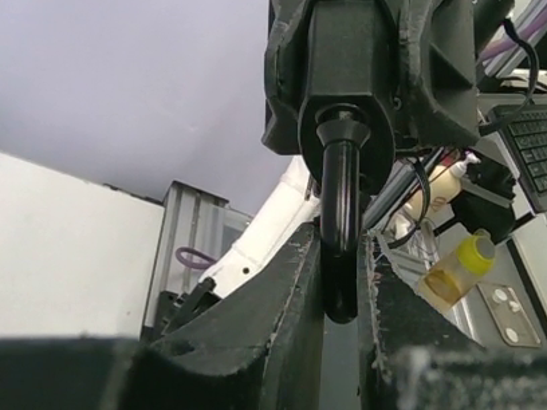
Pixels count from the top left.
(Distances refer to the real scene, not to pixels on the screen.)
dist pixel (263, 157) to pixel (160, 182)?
16.4 cm
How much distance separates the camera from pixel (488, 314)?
253.8 cm
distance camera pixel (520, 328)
257.1 cm
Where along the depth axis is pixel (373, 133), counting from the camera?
14.3 cm
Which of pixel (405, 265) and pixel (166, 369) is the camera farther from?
Pixel (405, 265)
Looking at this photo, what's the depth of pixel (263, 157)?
89.7 cm
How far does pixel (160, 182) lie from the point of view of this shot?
92.5 cm
